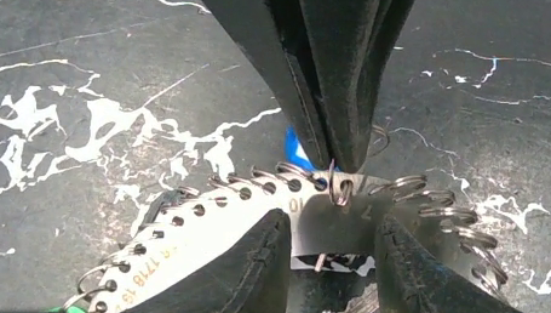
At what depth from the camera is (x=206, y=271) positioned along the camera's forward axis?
9.9cm

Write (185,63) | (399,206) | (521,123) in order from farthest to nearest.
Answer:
(185,63) → (521,123) → (399,206)

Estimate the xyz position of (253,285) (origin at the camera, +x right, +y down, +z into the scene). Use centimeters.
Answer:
(-0.3, 2.2, 9.0)

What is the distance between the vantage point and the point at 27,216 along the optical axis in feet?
0.691

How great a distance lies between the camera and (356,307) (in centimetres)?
17.9

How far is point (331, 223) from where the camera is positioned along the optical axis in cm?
15.8

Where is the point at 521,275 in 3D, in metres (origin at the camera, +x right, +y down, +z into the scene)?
(0.088, 0.043, 0.177)

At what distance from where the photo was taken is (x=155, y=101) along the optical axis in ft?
0.723

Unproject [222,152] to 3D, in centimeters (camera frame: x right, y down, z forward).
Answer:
(-2.0, -0.2, 20.9)

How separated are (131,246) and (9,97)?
0.104m

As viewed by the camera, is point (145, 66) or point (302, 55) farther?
point (145, 66)

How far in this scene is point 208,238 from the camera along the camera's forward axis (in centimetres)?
16.3

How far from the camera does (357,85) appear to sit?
11.0 cm

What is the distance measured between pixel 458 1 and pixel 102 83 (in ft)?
0.506

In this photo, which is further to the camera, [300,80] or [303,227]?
[303,227]

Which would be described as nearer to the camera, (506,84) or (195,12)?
(506,84)

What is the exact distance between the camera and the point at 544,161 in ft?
0.622

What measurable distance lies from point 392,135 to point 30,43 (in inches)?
6.29

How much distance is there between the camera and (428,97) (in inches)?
8.07

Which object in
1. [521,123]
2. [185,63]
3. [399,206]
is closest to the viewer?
[399,206]

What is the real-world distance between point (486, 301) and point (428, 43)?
0.514 ft

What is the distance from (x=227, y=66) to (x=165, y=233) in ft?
0.275

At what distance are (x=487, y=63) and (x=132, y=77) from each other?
0.482 feet
